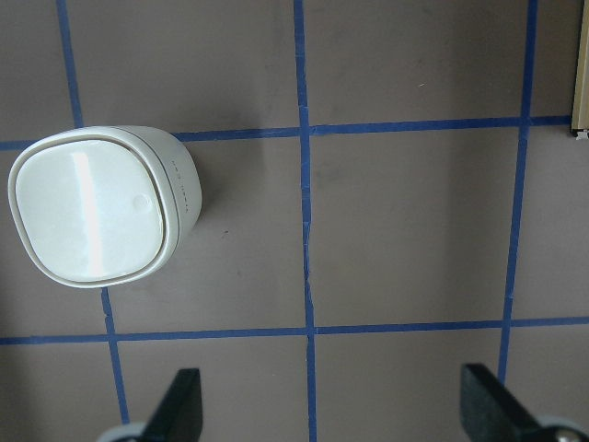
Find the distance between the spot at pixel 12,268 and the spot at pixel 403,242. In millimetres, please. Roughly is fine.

Around 463 mm, point to point.

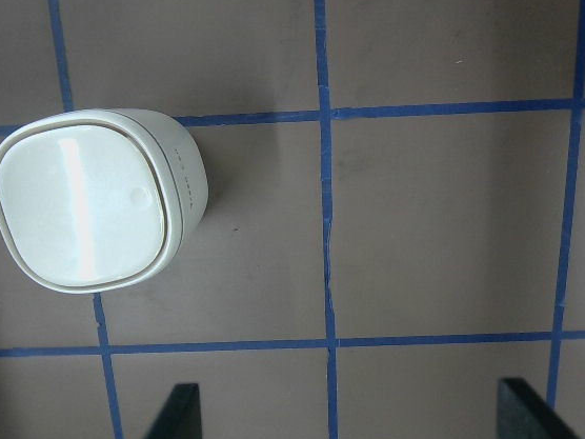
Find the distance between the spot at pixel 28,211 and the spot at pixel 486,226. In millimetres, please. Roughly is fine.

Around 404 mm, point to point.

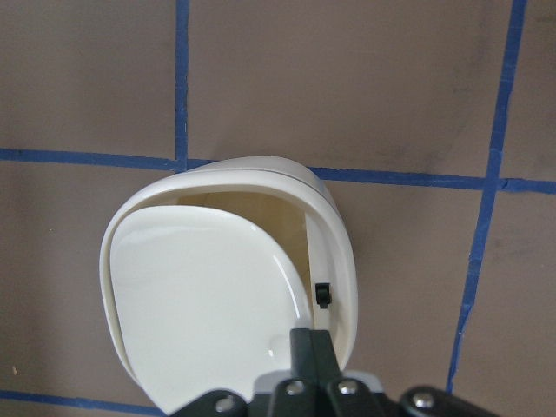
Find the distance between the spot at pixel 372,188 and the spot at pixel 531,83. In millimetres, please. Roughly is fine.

Around 137 mm, point to point.

